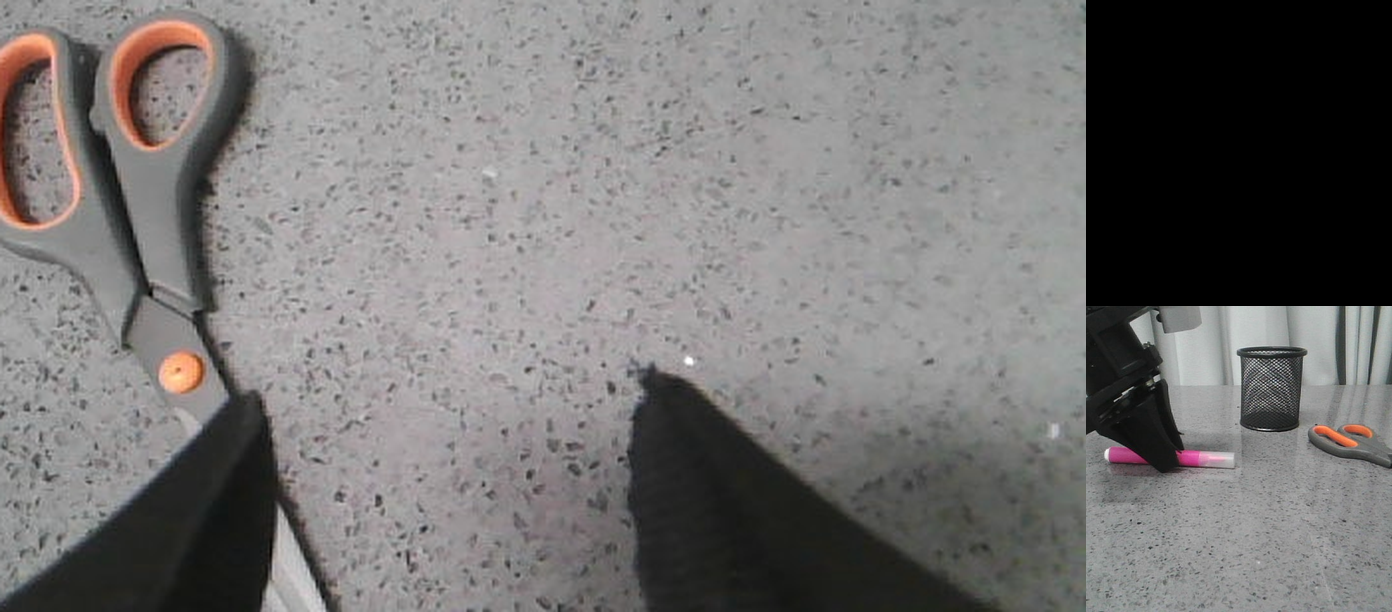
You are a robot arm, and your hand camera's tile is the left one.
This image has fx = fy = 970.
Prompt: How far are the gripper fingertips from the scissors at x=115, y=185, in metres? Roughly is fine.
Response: roughly 0.18 metres

